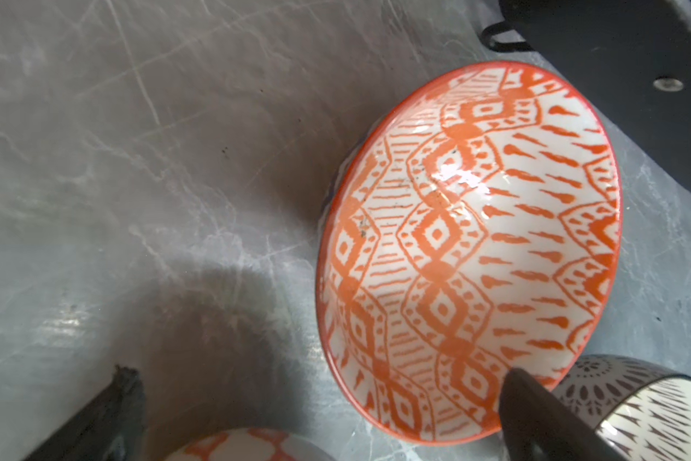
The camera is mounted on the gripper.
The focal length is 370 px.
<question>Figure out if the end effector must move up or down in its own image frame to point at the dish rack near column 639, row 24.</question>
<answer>Up.</answer>
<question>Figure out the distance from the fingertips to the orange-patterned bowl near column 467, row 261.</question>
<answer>~9.7 cm.</answer>
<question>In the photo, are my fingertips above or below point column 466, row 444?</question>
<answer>Above.</answer>
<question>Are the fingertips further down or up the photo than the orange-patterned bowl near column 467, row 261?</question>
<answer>Down.</answer>
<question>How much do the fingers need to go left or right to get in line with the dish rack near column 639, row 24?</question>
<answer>10.0 cm right.</answer>
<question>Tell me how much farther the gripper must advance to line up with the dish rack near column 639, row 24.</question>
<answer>~6.1 cm.</answer>
